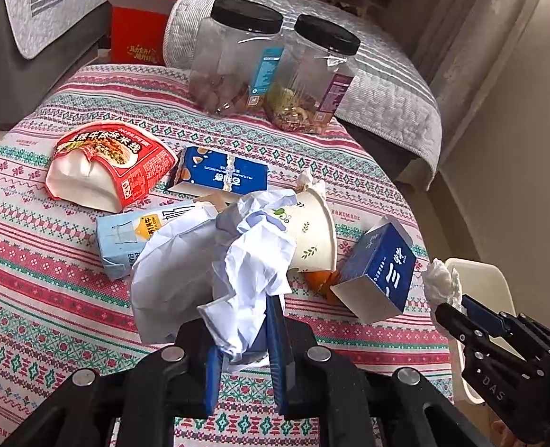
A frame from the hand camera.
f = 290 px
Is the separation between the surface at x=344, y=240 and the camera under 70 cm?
Yep
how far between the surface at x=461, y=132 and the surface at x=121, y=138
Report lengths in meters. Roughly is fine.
0.83 m
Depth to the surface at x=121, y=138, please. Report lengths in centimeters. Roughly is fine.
25 cm
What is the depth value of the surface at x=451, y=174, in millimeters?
885 mm
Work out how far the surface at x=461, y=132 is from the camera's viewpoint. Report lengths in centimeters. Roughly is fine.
68 cm
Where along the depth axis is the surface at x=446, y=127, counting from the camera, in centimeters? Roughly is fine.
69 cm
